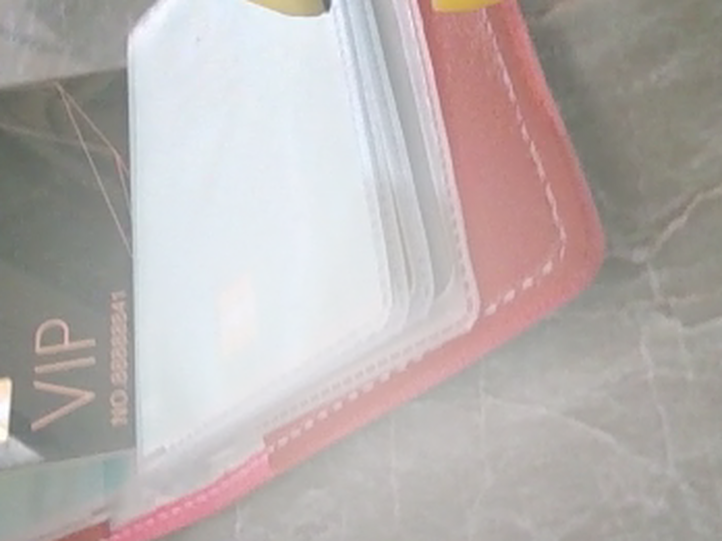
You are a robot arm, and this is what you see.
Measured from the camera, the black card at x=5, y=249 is 5.8 inches away.
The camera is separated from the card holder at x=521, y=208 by 3.7 inches.
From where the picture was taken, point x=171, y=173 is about 5.6 inches away.
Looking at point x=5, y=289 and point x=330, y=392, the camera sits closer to point x=330, y=392.
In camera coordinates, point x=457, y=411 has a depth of 4.0 inches.
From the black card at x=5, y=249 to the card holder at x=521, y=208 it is 3.9 inches.
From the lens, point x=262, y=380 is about 4.3 inches away.
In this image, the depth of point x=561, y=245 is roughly 3.5 inches.
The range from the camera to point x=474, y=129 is 4.0 inches.
